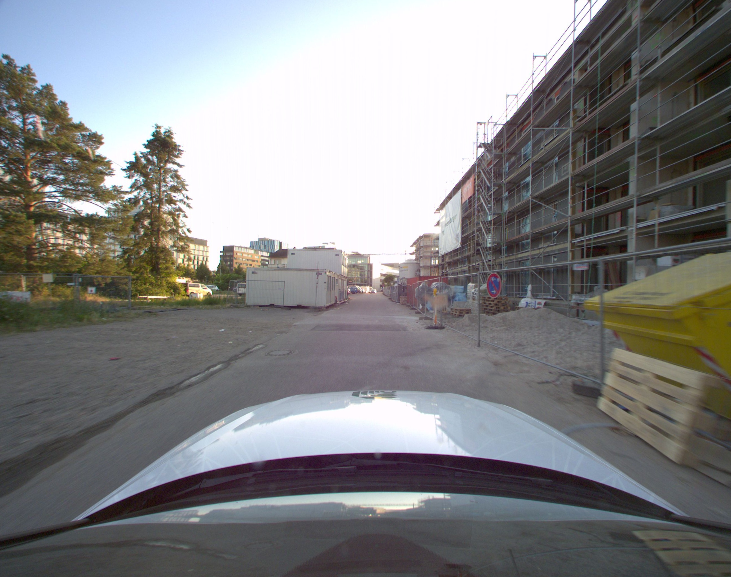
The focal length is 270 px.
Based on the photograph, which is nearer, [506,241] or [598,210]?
[598,210]

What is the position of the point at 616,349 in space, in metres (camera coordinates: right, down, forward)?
(3.09, 0.77, 3.44)

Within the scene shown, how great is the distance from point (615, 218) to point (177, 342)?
19221mm

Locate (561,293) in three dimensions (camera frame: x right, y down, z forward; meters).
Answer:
(9.07, 0.33, 13.00)

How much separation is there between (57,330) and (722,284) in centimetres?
1447

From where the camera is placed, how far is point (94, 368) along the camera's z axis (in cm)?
496

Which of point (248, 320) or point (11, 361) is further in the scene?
point (248, 320)

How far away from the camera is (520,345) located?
283 inches

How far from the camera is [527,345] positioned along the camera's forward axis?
7.25m

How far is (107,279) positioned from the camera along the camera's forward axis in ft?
75.3

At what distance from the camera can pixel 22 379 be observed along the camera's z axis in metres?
4.31

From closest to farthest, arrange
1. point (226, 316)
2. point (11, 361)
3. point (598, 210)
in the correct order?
point (11, 361), point (598, 210), point (226, 316)

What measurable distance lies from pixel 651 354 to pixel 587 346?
3.68 meters

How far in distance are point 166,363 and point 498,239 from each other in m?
22.4

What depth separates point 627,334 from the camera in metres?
4.00

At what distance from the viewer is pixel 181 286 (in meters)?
32.6

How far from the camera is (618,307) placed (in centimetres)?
368

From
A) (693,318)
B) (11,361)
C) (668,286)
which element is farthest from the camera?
(11,361)

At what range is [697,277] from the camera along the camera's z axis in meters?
3.25

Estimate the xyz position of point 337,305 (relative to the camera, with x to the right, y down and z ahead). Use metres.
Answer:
(-3.11, 1.72, 25.52)

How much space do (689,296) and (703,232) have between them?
11.5 m

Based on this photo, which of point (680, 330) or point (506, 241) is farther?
point (506, 241)

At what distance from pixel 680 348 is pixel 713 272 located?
1014mm
